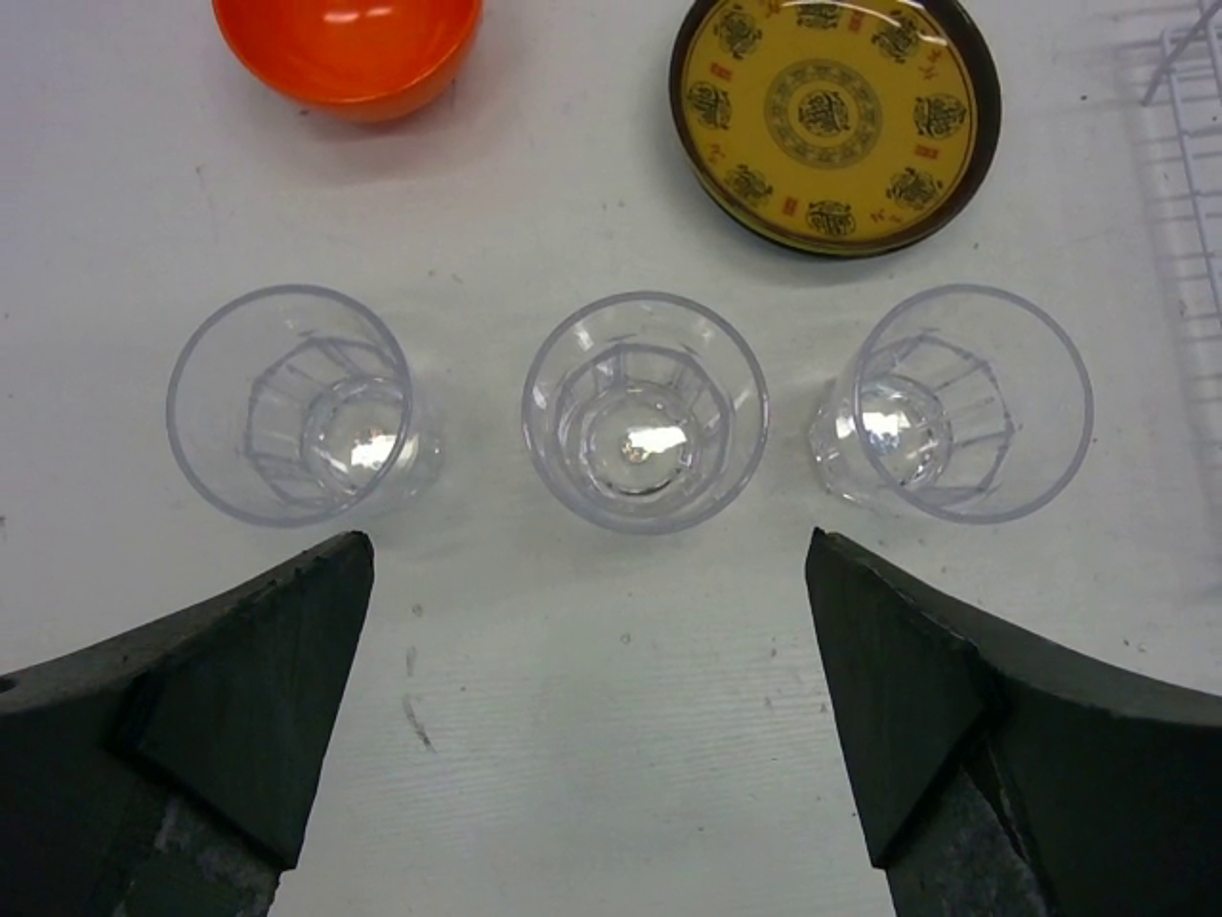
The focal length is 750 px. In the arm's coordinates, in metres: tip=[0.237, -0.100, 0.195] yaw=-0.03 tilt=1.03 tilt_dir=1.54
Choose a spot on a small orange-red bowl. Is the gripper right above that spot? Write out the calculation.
Small orange-red bowl: pixel (354, 58)
Spot straight below the gripper: (597, 596)
Error right in the picture ≈ -0.112 m
Error up in the picture ≈ 0.241 m
Picture right, in the arm's axes = (cos(yaw), sin(yaw)) = (cos(-0.03), sin(-0.03)) = (1.000, -0.030)
Picture up, in the arm's axes = (-sin(yaw), cos(yaw)) = (0.030, 1.000)
Move = error right * picture right + error up * picture up = -0.112 * (1.000, -0.030) + 0.241 * (0.030, 1.000) = (-0.105, 0.244) m
New position = tip + move = (0.237, -0.100) + (-0.105, 0.244) = (0.132, 0.144) m
Distance to move = sqrt((-0.105)^2 + 0.244^2) = 0.266 m
Lined up (within 0.02 m)? 0.266 >= 0.02, so no
